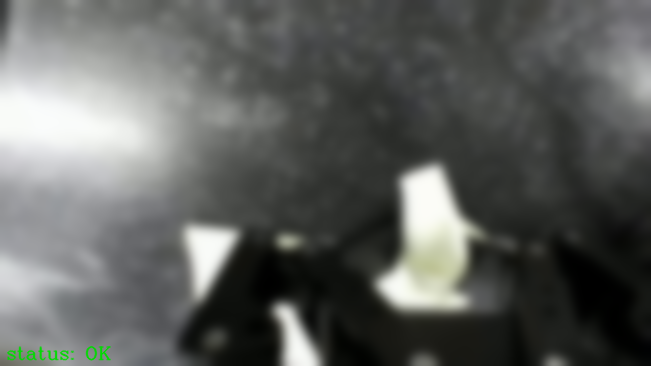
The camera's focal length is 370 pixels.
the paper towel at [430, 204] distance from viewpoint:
143 mm
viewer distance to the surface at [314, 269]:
109 mm
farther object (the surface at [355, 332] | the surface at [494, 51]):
the surface at [494, 51]
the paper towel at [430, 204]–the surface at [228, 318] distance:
86 mm
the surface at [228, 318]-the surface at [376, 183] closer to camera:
the surface at [228, 318]
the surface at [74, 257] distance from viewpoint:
176 mm
